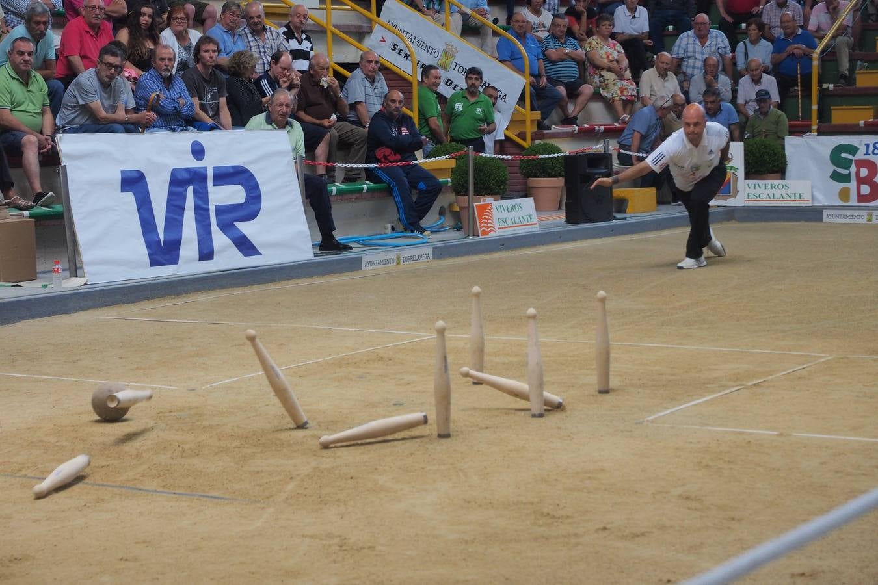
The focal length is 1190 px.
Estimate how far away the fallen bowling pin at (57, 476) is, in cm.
565.2
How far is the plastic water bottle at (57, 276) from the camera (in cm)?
1203.1
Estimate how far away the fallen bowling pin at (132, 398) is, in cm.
685.2
